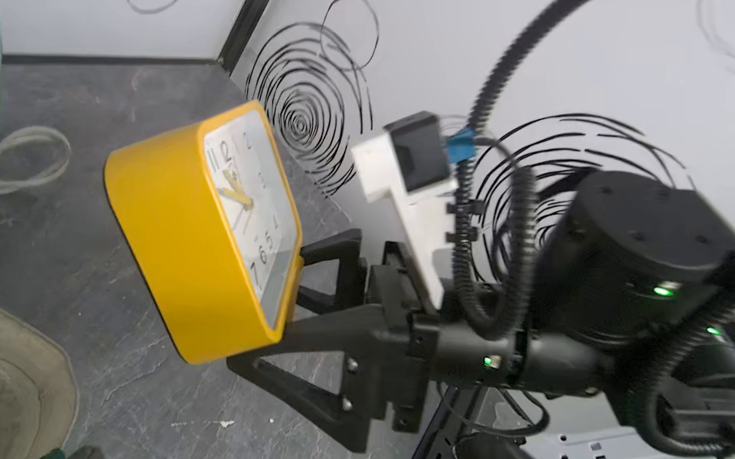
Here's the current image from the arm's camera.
What's the depth to the spot at pixel <168, 185> in cm? Roughly is fine.
15 centimeters.
What's the distance to the spot at pixel <327, 155> from the camera position in cm? Roughly is fine.
83 centimeters.
What's the camera's distance to the spot at pixel <649, 388> in cm? Roughly is fine.
24 centimeters.
From the camera's point of view, how much farther is the spot at pixel <603, 47> than the spot at pixel <222, 190> in cm? Roughly is fine.
42 centimeters.
distance from camera to the spot at pixel <294, 136> in cm? Roughly is fine.
85 centimeters.
